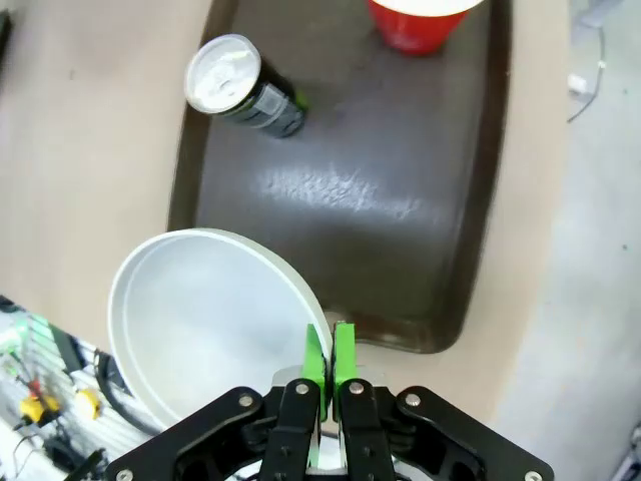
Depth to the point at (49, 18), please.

367 mm

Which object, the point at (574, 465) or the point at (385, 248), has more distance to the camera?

the point at (574, 465)

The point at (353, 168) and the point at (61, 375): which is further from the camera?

the point at (61, 375)

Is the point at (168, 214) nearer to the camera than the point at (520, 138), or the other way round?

the point at (520, 138)

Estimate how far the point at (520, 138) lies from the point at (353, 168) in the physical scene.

156 mm

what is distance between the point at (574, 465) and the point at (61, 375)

2003 mm

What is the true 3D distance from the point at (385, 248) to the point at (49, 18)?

610 mm

